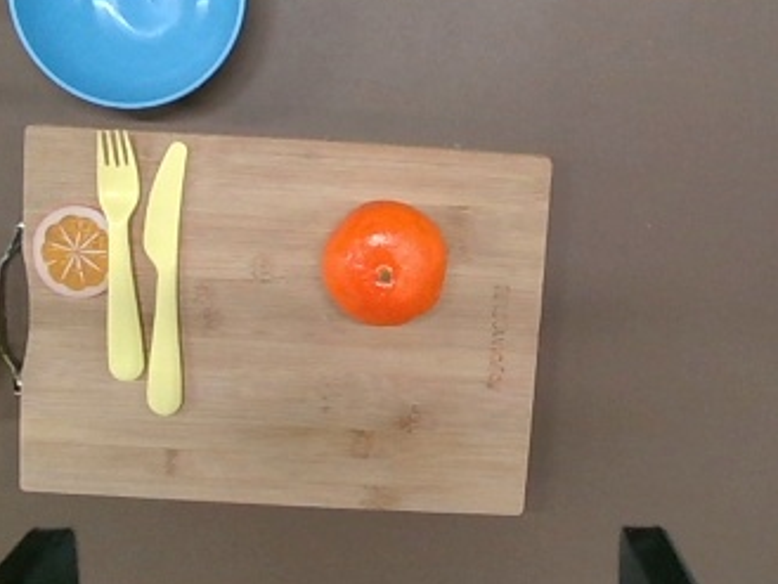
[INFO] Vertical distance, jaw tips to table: 17.0 inches
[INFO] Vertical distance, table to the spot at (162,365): 0.7 inches
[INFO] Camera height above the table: 23.3 inches
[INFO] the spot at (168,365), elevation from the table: 0.7 inches
